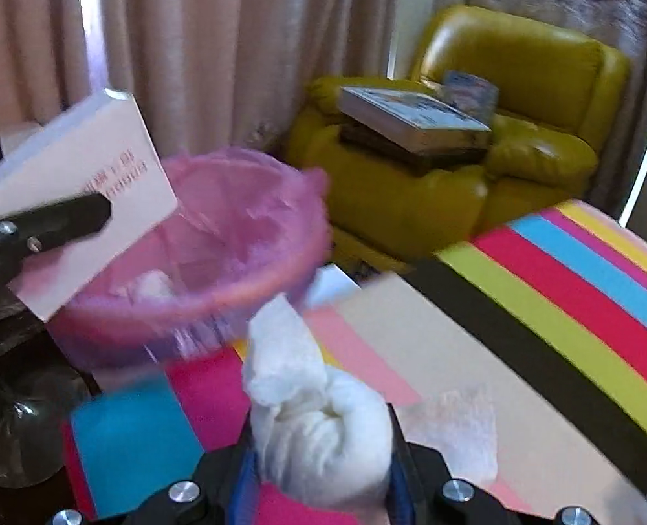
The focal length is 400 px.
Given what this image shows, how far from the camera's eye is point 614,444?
17.0cm

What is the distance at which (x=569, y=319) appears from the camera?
25.8 cm

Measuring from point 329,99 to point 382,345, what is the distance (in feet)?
3.581

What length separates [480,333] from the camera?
24.4cm

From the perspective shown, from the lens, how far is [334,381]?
10.3cm

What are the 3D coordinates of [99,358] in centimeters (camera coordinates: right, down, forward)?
(-13.7, 5.5, 21.1)

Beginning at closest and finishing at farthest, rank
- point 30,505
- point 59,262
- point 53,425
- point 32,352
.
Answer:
point 59,262, point 30,505, point 53,425, point 32,352

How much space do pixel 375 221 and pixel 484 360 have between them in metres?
0.823

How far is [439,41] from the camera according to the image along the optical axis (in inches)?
54.87

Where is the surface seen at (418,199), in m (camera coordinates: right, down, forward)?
(0.232, -0.158, 0.955)

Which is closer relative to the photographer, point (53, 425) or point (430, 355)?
point (430, 355)

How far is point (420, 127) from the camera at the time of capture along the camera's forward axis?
922 mm

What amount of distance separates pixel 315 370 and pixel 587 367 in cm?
21.9

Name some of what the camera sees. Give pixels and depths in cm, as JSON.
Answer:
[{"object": "soft tissue wad", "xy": [316, 438], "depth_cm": 8.9}, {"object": "bin", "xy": [193, 269], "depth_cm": 43.3}]

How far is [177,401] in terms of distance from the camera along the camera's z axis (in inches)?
7.70

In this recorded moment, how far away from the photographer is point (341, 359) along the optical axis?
225mm

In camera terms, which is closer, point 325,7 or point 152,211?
point 152,211

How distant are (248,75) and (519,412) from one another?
4.094 feet
